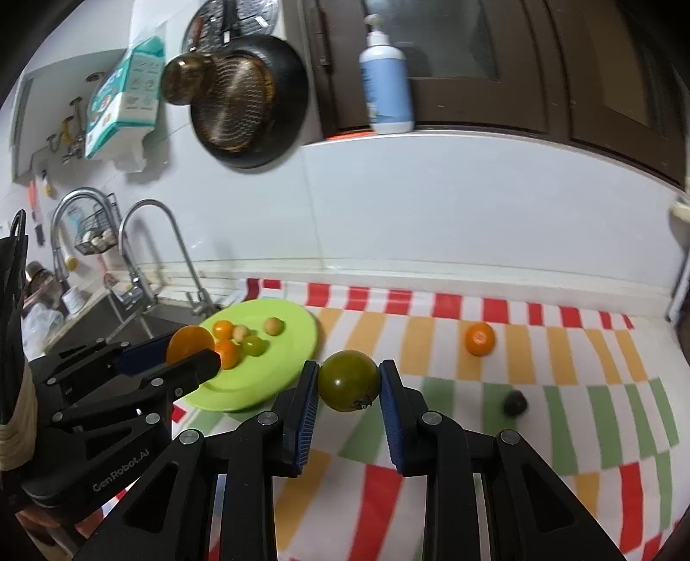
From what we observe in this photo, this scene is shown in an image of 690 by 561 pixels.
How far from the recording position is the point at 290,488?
0.192 metres

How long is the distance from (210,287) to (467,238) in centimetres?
52.1

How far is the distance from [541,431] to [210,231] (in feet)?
2.040

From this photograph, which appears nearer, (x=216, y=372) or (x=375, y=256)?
(x=216, y=372)

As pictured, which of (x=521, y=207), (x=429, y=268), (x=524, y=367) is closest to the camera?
(x=524, y=367)

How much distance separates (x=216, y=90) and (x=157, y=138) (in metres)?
0.245

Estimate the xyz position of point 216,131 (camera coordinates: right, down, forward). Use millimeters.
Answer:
(-200, -249, 306)

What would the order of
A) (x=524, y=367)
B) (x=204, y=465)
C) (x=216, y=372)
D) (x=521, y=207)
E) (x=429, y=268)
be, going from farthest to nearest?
(x=429, y=268), (x=521, y=207), (x=524, y=367), (x=216, y=372), (x=204, y=465)

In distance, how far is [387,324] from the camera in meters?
0.371

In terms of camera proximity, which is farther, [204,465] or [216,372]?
[216,372]

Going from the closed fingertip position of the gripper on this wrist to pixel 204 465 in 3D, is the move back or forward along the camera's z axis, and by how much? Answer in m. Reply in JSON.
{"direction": "back", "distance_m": 0.074}

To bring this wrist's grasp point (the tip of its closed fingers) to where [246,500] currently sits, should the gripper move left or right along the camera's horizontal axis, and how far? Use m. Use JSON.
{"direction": "left", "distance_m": 0.023}

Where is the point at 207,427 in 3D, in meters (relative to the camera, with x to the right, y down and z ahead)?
(-0.165, 0.151, 0.251)

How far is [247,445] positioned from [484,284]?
1.232 feet

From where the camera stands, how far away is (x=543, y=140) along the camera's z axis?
0.873 feet

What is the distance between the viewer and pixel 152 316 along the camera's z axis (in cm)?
52.4

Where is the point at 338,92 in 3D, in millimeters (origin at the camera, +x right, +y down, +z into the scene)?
(-17, -322, 329)

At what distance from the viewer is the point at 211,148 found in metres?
0.334

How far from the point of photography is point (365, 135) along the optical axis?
317 millimetres

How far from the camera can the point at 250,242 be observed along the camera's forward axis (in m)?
0.465

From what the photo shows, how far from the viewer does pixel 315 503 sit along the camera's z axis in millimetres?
178

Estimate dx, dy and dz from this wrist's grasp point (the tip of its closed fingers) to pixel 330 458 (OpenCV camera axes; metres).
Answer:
(-0.019, 0.114, 0.088)

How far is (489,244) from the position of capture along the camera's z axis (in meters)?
0.335

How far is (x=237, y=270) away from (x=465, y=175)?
1.437 feet

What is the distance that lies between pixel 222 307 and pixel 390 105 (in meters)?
0.453

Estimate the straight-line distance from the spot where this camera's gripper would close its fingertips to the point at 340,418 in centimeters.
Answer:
15.4
